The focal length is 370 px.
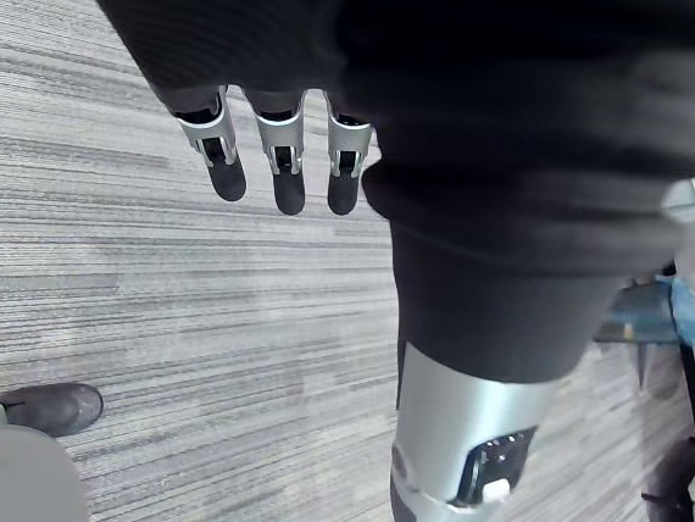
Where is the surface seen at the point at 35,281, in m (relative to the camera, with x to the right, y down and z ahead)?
(-0.409, 0.026, 0.504)

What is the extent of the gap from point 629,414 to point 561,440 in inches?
21.44

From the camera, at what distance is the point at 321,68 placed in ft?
0.219

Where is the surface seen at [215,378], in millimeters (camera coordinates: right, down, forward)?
(-210, 188, 602)

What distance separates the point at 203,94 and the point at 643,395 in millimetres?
2016

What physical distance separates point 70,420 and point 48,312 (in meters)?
0.143

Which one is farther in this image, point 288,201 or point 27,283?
point 27,283

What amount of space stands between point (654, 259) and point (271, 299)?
2.122ft

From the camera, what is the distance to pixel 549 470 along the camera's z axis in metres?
1.063

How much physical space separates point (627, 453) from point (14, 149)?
6.299ft

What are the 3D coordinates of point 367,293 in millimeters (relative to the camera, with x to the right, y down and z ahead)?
(46, 70, 801)

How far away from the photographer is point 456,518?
90 millimetres

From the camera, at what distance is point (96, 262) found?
54.3 centimetres

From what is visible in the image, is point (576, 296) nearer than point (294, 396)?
Yes

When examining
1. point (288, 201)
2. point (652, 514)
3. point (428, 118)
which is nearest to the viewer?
point (428, 118)

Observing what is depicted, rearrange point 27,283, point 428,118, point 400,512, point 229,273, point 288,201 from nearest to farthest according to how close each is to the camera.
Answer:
point 428,118, point 400,512, point 288,201, point 27,283, point 229,273

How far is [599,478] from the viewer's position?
1208 millimetres

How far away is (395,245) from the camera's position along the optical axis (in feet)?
0.253

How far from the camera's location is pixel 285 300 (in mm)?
691

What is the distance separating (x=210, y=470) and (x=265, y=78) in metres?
0.644

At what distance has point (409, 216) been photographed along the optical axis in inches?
2.61

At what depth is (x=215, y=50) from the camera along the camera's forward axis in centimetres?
7.1

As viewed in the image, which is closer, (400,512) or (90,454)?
(400,512)
